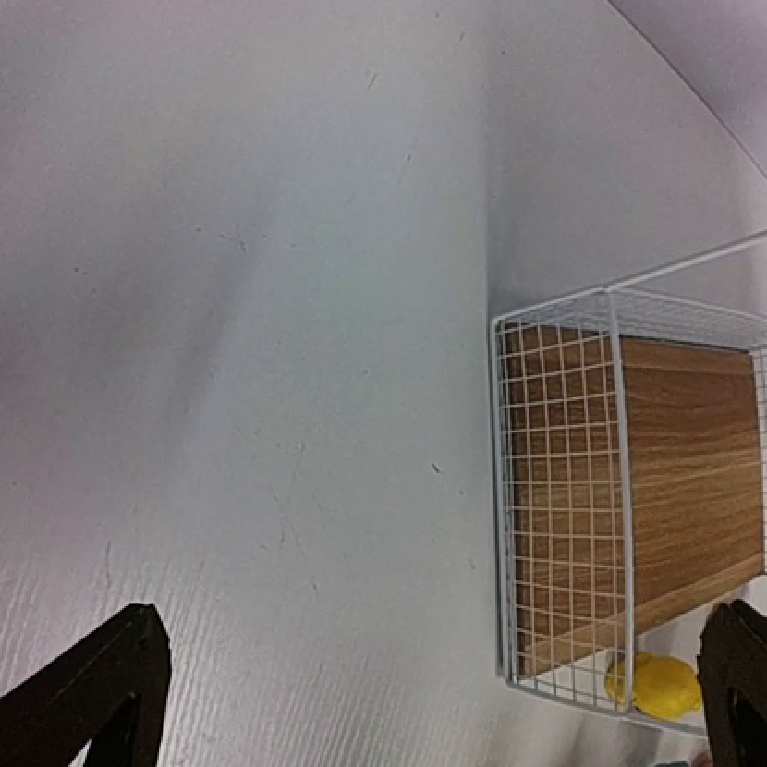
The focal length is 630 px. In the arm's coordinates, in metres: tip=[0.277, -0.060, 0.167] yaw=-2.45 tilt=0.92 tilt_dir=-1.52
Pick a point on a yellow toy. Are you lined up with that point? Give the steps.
Yellow toy: pixel (666, 692)
Where the gripper would land, going straight down: (169, 545)
Error right in the picture ~ 0.268 m
Error up in the picture ~ -0.105 m
Picture right, in the arm's axes = (cos(yaw), sin(yaw)) = (cos(-2.45), sin(-2.45)) = (-0.770, -0.638)
Picture up, in the arm's axes = (-sin(yaw), cos(yaw)) = (0.638, -0.770)
Move = error right * picture right + error up * picture up = 0.268 * (-0.770, -0.638) + (-0.105) * (0.638, -0.770) = (-0.273, -0.090) m
New position = tip + move = (0.277, -0.060) + (-0.273, -0.090) = (0.004, -0.150) m
Length of the move = sqrt((-0.273)**2 + (-0.090)**2) = 0.287 m
Lined up (within 0.02 m)? 0.287 >= 0.02, so no
